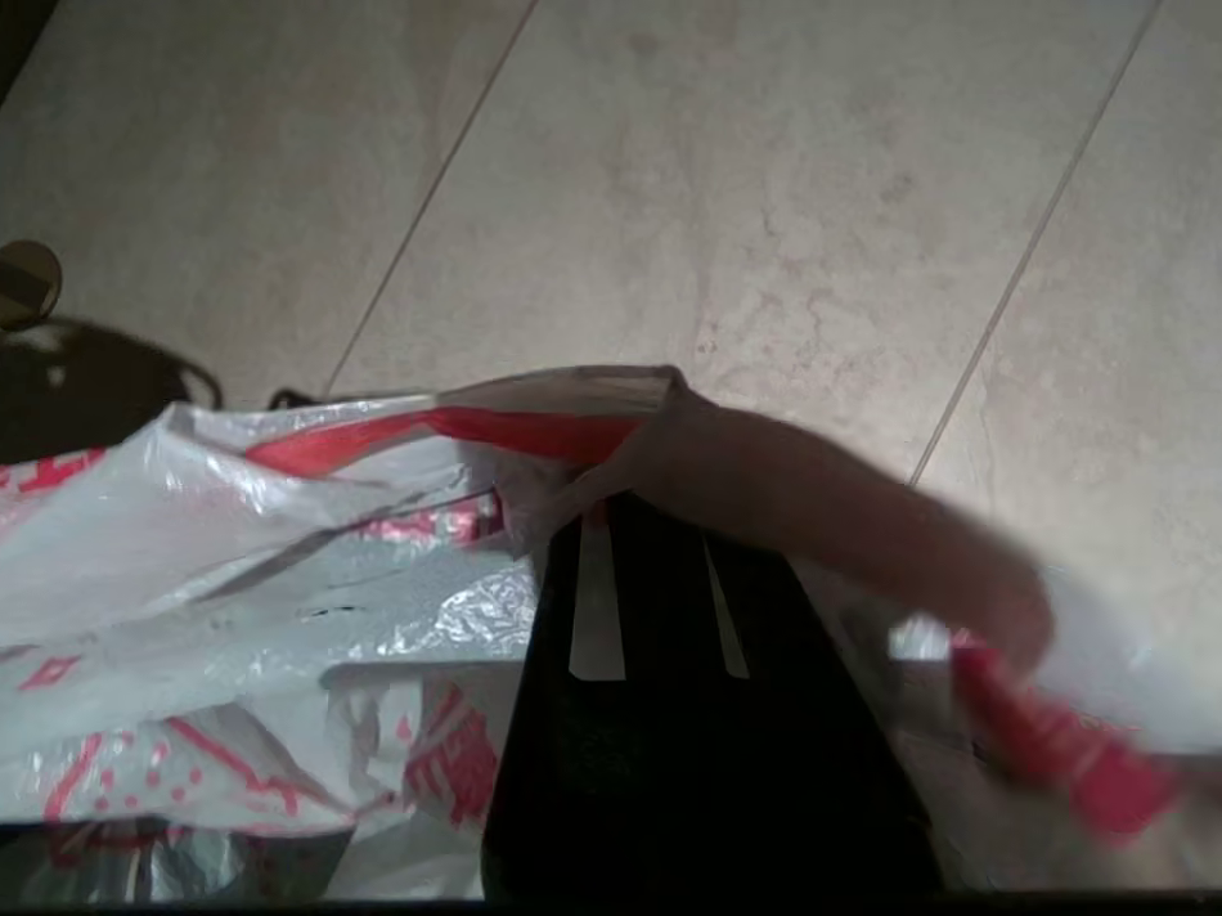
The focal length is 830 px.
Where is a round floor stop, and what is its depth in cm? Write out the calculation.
Pixel: (19, 282)
Edge pixels: (19, 239), (19, 331)
Span in pixels = 331 − 239 = 92 px
Actual span ≈ 5.9 cm
Depth = focal length × actual span ÷ span in pixels = 830 × 5.9 ÷ 92 = 53.2 cm
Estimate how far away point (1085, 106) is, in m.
0.409
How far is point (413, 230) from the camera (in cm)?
47.1
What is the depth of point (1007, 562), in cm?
39.8
